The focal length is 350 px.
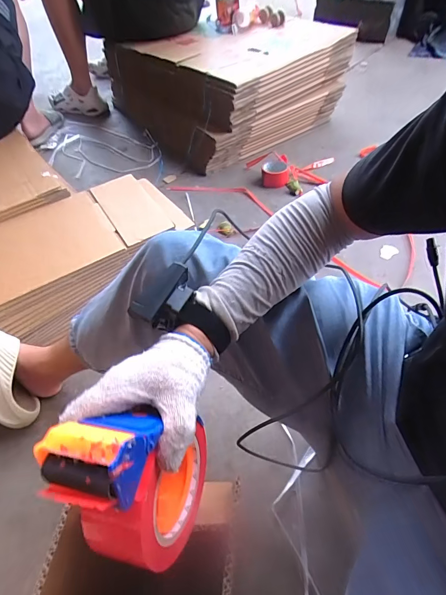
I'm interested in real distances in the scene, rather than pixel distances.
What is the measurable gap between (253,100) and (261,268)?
2.930ft

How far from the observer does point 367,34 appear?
1.79m

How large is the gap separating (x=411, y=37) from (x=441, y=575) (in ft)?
7.86

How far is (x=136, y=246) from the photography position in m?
0.77

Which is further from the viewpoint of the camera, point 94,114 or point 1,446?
point 94,114

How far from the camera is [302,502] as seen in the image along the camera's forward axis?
585 mm

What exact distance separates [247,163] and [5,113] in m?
0.78

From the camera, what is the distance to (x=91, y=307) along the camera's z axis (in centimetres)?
58.0

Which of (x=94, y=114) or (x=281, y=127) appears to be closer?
(x=281, y=127)

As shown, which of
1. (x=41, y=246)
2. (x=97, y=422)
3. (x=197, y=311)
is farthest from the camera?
(x=41, y=246)

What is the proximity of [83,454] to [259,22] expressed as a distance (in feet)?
5.34

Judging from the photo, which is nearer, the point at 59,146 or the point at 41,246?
the point at 41,246

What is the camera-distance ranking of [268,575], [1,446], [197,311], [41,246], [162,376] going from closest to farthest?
1. [162,376]
2. [197,311]
3. [268,575]
4. [1,446]
5. [41,246]

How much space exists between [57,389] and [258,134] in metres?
0.97

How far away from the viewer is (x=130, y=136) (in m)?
1.26

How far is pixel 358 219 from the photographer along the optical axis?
0.35 m

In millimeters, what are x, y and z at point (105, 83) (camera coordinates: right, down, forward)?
(-491, -892, 1456)

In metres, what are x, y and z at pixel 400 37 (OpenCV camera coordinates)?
(0.939, -1.376, 1.845)

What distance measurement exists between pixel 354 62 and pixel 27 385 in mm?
1854

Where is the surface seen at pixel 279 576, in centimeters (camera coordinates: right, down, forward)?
(8.6, 42.9, 53.8)

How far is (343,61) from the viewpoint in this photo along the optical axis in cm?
124.8

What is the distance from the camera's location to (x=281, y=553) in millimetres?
552

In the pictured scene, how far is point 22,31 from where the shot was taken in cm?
109.4
